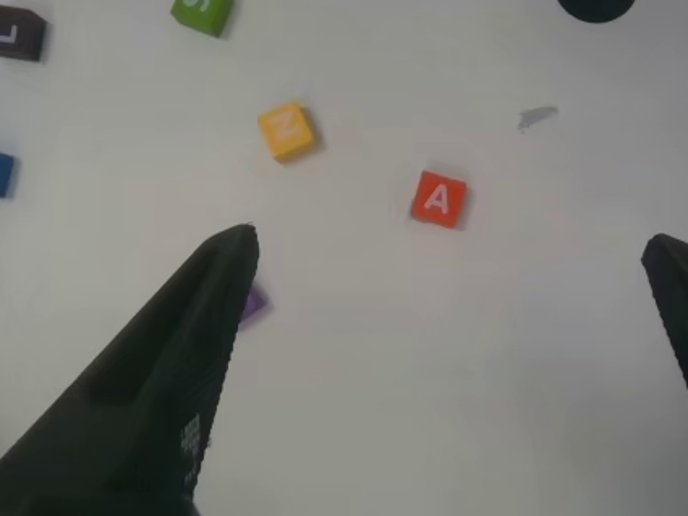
Input: What's the camera's distance to the point at (31, 345) in centimetres?
Output: about 37.4 cm
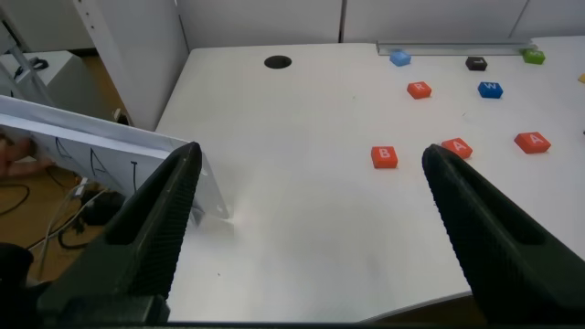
Input: What's the camera's distance to the point at (377, 266) in centimetres?
Output: about 31.2 cm
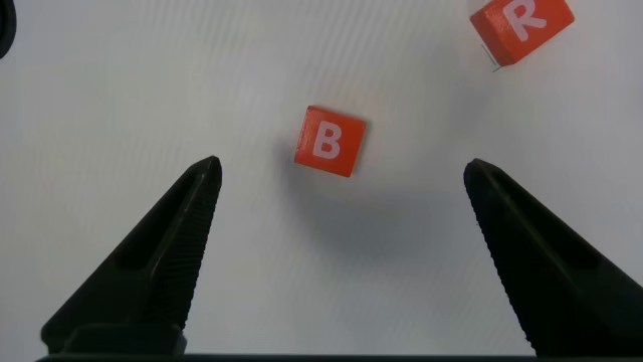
Input: What's the camera's distance to the point at (183, 170) in centimetres?
Output: about 18.4 cm
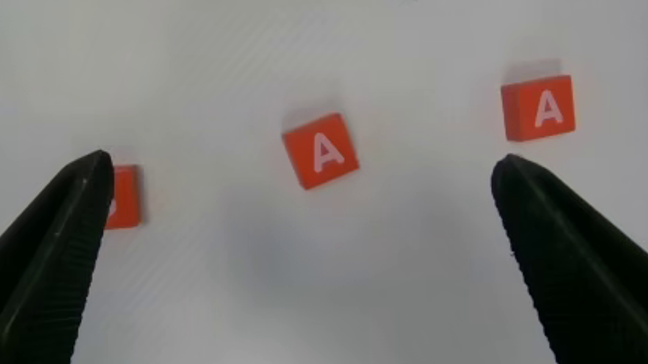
Input: What's the camera's distance to the point at (268, 346) in centimetres?
Output: about 27.1 cm
